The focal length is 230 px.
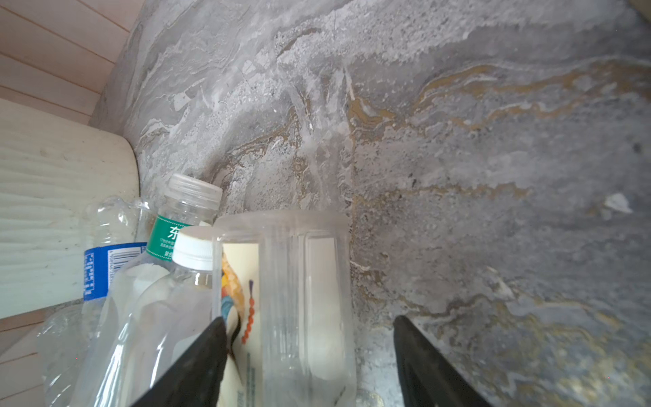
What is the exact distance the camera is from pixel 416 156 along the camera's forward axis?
115mm

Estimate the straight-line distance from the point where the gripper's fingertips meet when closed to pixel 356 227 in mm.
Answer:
58

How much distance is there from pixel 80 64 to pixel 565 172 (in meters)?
0.643

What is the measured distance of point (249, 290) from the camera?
0.086 metres

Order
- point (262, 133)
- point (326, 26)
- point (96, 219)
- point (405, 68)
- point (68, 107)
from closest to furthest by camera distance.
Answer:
point (405, 68), point (326, 26), point (262, 133), point (96, 219), point (68, 107)

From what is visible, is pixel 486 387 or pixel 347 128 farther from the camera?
pixel 347 128

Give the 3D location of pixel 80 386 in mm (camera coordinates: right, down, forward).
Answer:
(-162, 124, 161)

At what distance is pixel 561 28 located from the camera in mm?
90

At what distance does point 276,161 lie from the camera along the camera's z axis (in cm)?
16.8

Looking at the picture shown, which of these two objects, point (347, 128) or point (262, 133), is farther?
point (262, 133)

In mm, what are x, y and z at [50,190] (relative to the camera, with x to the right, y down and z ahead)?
(-258, -9, 226)

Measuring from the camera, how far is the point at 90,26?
0.373 m

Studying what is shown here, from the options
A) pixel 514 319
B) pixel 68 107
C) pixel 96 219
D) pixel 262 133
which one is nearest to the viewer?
pixel 514 319

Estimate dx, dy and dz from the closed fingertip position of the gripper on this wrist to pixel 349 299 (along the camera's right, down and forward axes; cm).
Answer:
(2.3, 0.3, 3.4)

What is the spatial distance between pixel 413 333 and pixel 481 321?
4.1cm

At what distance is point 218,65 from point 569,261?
0.884 ft

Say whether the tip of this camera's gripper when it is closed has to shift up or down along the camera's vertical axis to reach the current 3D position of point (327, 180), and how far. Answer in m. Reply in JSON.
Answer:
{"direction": "up", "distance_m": 0.062}

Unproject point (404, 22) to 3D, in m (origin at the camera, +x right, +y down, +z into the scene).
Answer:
(0.052, -0.091, 0.124)

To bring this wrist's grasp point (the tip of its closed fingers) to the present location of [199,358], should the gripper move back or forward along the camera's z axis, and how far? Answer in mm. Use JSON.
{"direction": "back", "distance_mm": 22}

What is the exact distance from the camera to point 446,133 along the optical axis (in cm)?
10.9

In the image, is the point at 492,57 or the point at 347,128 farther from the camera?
the point at 347,128

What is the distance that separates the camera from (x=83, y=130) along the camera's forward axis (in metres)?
0.286

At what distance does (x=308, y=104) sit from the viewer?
0.156 metres

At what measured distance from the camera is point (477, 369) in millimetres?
96

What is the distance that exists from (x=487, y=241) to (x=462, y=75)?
7.3 centimetres

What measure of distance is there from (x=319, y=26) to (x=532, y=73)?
123 mm
